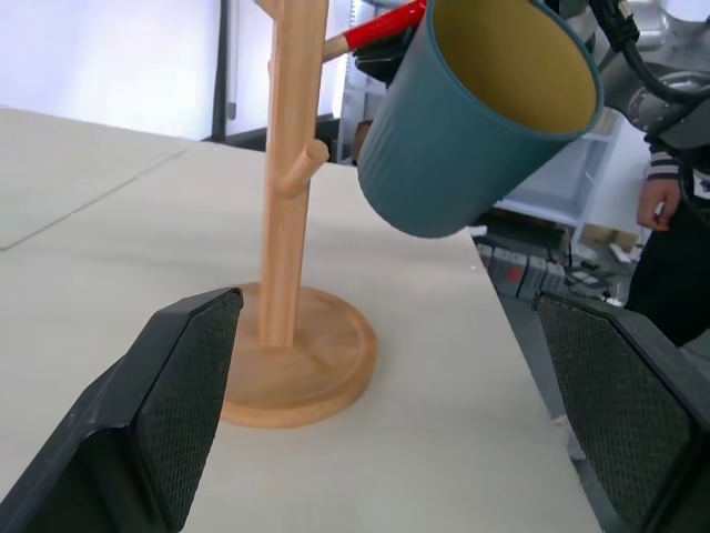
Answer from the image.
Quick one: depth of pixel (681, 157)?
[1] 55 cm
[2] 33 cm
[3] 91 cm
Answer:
2
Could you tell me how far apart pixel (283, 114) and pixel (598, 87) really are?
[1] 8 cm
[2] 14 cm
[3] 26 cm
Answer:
2
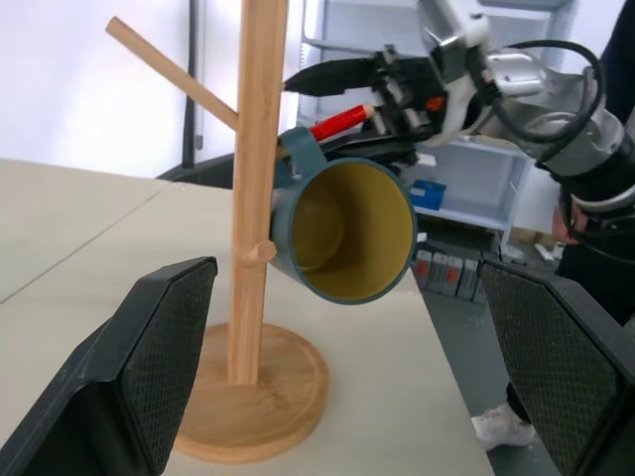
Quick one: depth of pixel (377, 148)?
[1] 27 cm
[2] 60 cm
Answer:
1
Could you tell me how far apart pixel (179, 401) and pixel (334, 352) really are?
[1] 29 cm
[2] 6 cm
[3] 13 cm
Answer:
1
